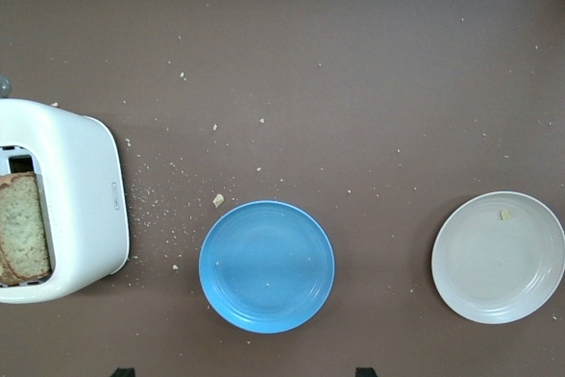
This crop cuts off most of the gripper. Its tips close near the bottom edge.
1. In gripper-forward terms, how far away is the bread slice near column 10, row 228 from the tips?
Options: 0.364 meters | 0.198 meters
0.198 meters
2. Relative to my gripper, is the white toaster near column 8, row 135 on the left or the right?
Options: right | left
left
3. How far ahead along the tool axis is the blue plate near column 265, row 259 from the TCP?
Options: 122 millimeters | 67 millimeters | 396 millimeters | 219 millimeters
396 millimeters
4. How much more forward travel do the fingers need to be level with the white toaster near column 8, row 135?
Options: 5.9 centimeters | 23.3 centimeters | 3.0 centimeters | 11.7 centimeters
23.3 centimeters
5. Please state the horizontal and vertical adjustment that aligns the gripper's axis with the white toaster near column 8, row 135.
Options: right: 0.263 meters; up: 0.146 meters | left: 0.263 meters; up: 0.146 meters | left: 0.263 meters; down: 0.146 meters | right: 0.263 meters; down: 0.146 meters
left: 0.263 meters; up: 0.146 meters
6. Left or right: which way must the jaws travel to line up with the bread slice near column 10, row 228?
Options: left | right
left
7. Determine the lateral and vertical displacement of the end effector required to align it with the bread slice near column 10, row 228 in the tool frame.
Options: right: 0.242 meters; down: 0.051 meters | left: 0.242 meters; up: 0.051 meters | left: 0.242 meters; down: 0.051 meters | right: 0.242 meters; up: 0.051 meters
left: 0.242 meters; up: 0.051 meters
